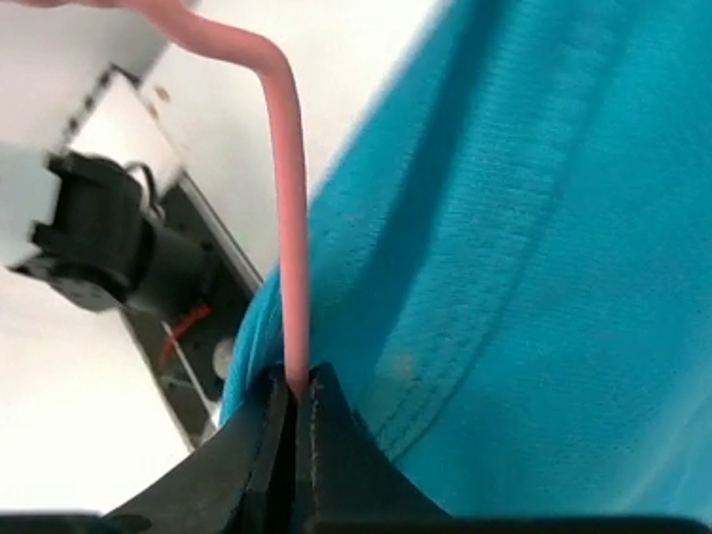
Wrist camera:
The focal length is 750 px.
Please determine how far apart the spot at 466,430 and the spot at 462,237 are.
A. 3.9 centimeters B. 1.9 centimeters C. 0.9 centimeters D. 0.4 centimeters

A

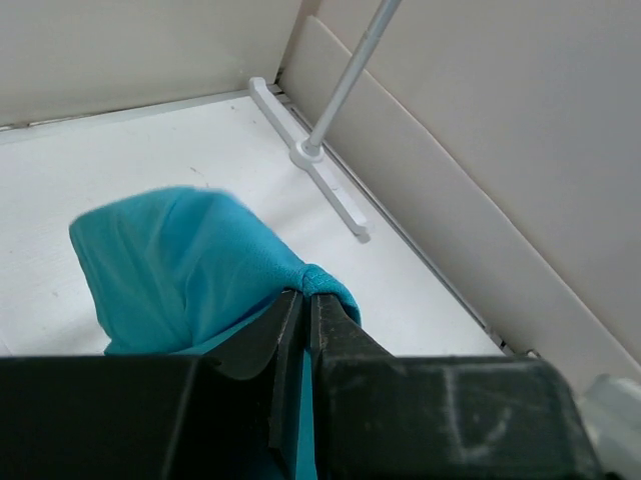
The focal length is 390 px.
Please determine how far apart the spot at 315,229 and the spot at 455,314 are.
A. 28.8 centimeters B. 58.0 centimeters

A

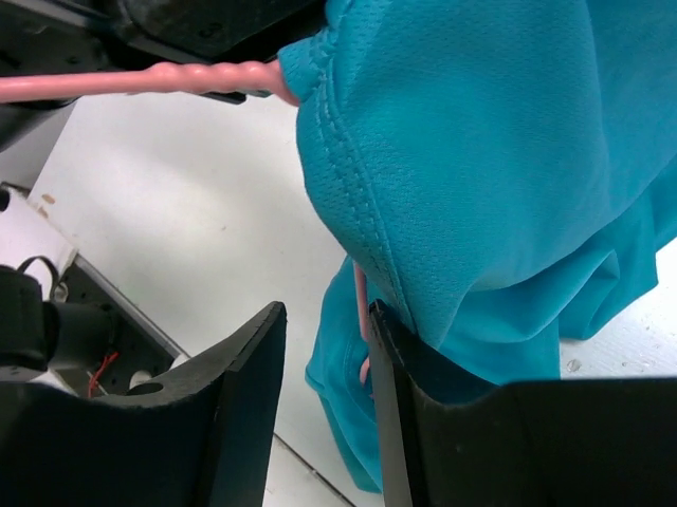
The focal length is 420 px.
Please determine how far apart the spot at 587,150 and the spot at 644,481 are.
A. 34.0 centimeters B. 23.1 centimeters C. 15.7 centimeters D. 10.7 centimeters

D

